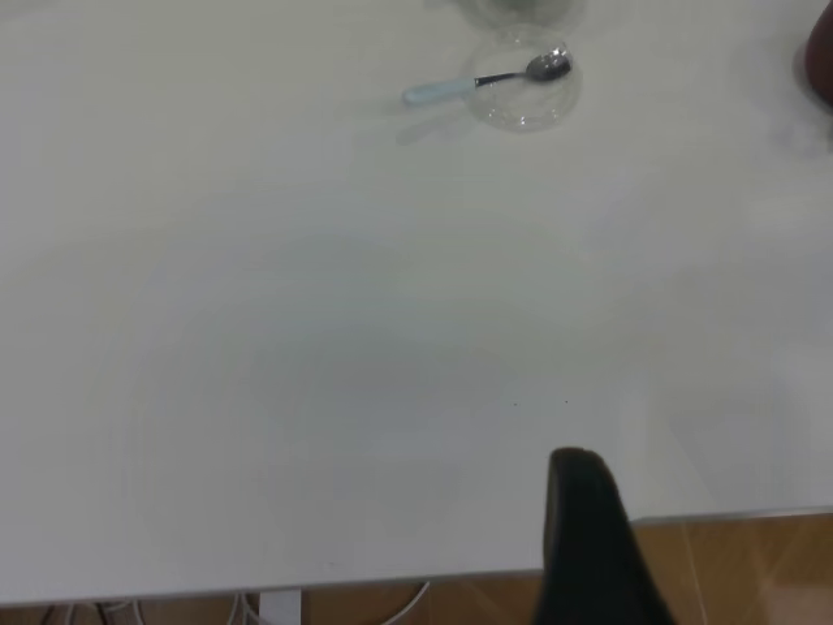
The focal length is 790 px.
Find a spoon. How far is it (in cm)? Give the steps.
Location: (551, 65)
Edges: (409, 104), (571, 59)
Apparent span = sqrt((571 - 409)^2 + (104 - 59)^2) = 168 px
True span ≈ 12.7 cm
Depth = focal length * true span / apparent span = 790 * 12.7 / 168 = 59.7 cm
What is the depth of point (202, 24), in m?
0.619
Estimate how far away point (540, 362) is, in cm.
49.8
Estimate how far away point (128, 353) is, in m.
0.503
